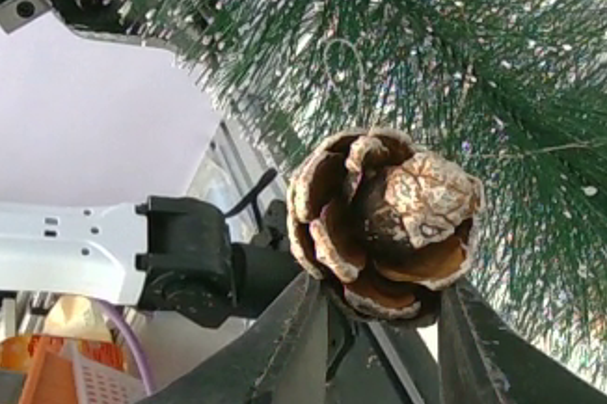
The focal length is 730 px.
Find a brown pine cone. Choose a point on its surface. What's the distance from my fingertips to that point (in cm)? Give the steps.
Where the fingertips would meet: pixel (378, 291), depth ~ 14.9 cm
Brown pine cone: pixel (382, 211), depth ~ 12.8 cm
Forward = object depth - fingertip depth = 12.8 - 14.9 = -2.1 cm
Right of the fingertips ~ 0.1 cm
Down from the fingertips ~ -1.7 cm
Distance = sqrt(forward**2 + right**2 + down**2) = sqrt((-2.1)**2 + 0.1**2 + (-1.7)**2) = 2.7 cm
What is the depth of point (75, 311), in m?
1.023
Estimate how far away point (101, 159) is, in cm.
83.8
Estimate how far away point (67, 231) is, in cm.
51.6
